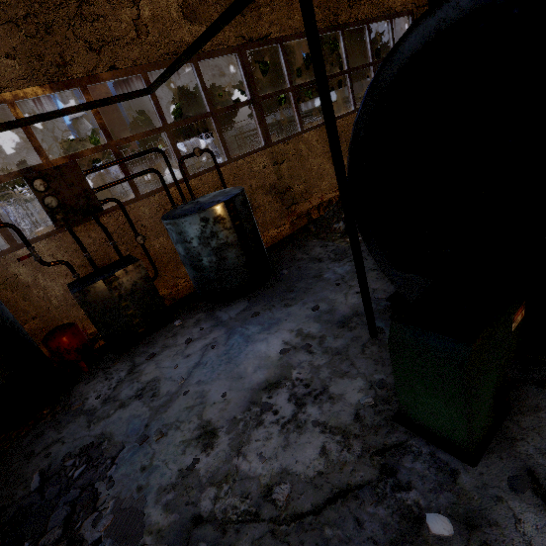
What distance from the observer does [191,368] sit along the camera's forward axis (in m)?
5.49

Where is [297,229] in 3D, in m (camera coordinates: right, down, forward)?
(0.79, -1.35, 10.34)

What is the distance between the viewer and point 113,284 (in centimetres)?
642

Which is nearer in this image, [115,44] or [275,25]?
[115,44]

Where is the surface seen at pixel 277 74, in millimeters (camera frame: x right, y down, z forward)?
(419, -17883, 29831)

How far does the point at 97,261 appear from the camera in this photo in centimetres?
709

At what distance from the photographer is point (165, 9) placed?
23.6ft

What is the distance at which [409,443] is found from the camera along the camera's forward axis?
3.19 m

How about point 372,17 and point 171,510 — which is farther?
point 372,17

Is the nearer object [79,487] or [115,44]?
[79,487]

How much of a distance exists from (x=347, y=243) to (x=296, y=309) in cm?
283

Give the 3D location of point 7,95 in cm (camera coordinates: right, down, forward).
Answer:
(-479, -317, 590)

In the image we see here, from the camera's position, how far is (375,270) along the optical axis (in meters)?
6.54

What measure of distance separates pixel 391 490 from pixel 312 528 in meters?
0.81

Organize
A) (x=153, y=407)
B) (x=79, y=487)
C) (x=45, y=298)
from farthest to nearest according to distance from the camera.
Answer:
(x=45, y=298) > (x=153, y=407) > (x=79, y=487)

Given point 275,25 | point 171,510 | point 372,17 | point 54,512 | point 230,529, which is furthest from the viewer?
point 372,17

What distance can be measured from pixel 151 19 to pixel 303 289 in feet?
21.7

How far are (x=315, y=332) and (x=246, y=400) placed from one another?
5.31 ft

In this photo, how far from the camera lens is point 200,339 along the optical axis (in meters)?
6.25

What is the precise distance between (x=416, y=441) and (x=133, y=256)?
253 inches

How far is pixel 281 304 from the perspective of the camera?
6.51 m

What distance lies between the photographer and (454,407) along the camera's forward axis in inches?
107

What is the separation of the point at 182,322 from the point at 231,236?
2255 millimetres
